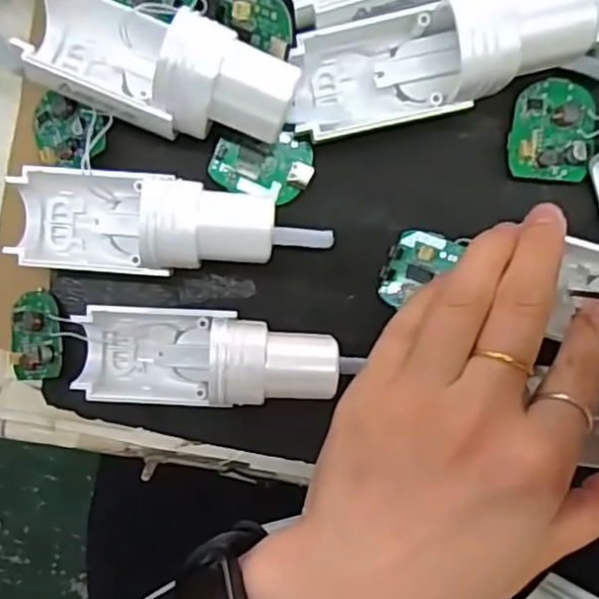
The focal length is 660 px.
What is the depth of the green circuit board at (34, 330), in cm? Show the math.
Edges: (38, 289), (38, 382)
Actual span: about 3.6 cm
Apparent span = 382 - 289 = 93 px
Depth = focal length * actual span / apparent span = 660 * 3.6 / 93 = 25.5 cm
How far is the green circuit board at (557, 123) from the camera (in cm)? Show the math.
Edges: (551, 77), (551, 182)
Actual span: about 3.7 cm
Apparent span = 182 - 77 = 105 px
Depth = focal length * actual span / apparent span = 660 * 3.7 / 105 = 23.3 cm
